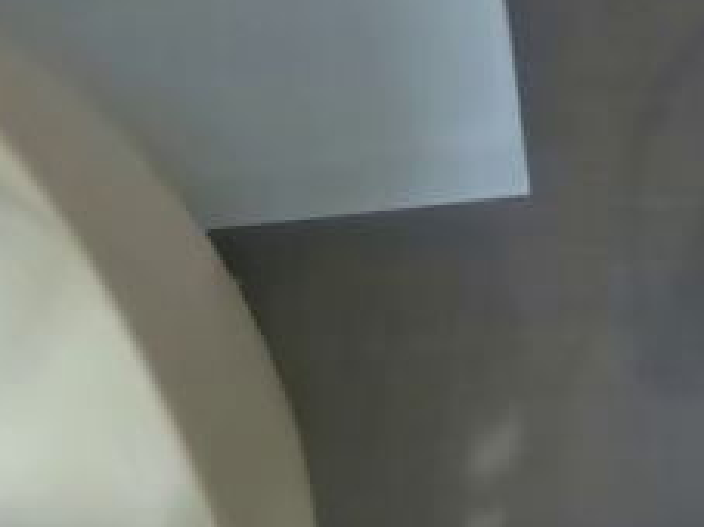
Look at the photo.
1. Is the spot at [572, 91] set back farther from the camera than the spot at [398, 432]?
A: Yes
B: No
B
2. Is the spot at [417, 389] set back farther from the camera than the spot at [4, 426]?
A: Yes
B: No
B
3. Is the spot at [538, 82] set back farther from the camera than the spot at [320, 488]?
A: Yes
B: No
B
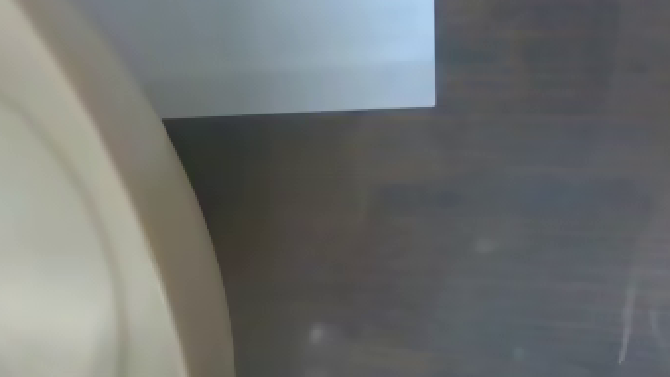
4. Is the spot at [146, 364] set back farther from the camera than the spot at [609, 192]?
A: Yes
B: No
A
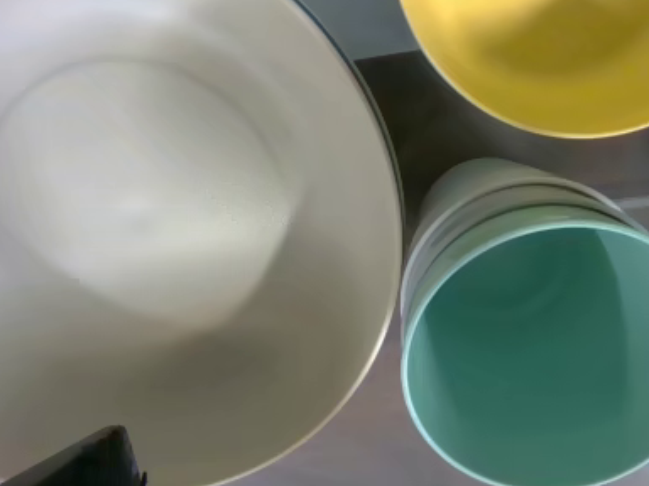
5. Is the spot at [46, 135] set back farther from the camera than the spot at [41, 4]?
A: No
B: Yes
B
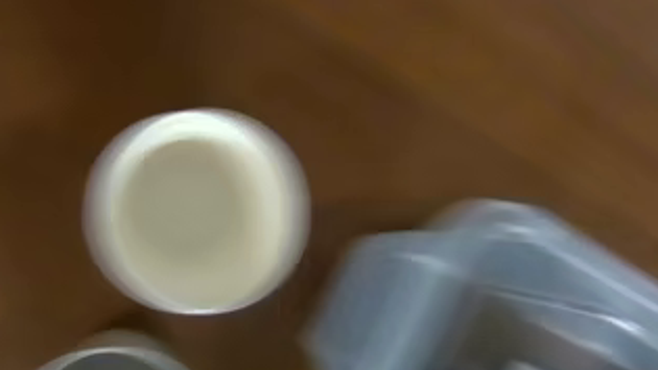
6. Is the spot at [283, 214] set back farther from the camera than the spot at [608, 61]?
A: No
B: Yes
A
